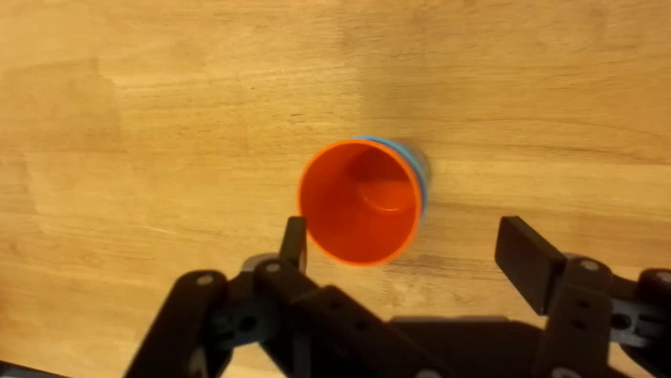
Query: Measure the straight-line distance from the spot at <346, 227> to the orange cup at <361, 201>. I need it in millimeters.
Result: 39 millimeters
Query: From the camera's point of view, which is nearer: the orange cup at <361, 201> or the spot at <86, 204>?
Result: the orange cup at <361, 201>
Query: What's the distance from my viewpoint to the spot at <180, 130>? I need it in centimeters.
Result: 37.9 centimeters
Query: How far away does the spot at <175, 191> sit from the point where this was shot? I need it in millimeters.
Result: 396 millimeters
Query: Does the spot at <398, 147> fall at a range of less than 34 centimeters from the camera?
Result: yes
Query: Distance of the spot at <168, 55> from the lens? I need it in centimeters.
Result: 36.5 centimeters
